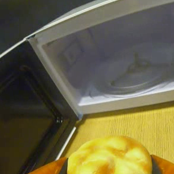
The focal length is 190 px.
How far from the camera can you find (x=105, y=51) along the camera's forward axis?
23.79 inches

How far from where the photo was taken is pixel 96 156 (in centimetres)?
12.3

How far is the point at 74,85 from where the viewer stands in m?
0.41

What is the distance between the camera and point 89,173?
4.31 inches

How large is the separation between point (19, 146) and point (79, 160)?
0.697ft

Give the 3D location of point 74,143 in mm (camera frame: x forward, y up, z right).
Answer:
(381, -133, -28)

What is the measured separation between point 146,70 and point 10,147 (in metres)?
0.32

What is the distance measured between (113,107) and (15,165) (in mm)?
221

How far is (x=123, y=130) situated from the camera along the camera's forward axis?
0.35 m

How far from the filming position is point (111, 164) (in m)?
0.12

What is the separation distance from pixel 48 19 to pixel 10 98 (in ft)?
1.71

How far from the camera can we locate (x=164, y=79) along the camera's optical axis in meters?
0.34

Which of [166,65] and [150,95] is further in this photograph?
[166,65]

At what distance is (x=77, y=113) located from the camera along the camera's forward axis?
1.339ft

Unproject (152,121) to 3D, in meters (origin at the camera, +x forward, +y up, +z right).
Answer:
(0.330, -0.072, 0.117)

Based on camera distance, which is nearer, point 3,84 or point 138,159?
point 138,159

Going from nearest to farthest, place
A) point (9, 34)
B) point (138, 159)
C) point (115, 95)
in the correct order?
point (138, 159) < point (115, 95) < point (9, 34)
